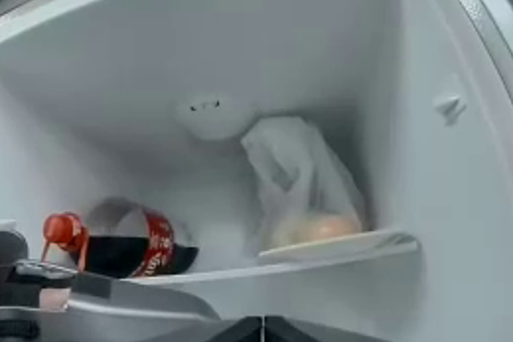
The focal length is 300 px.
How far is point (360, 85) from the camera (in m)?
0.34
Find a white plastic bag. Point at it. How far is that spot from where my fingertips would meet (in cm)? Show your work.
Where the fingertips would meet: pixel (246, 317), depth ≈ 10.7 cm
White plastic bag: pixel (308, 194), depth ≈ 39.0 cm
Ahead = object depth - fingertip depth = 39.0 - 10.7 = 28.3 cm
Right of the fingertips ≈ 6.5 cm
Down from the fingertips ≈ -2.9 cm
Total distance = √(ahead² + right² + down²) = √(28.3² + 6.5² + (-2.9)²) = 29.2 cm
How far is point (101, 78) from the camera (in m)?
0.30
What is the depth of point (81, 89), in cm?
30.7
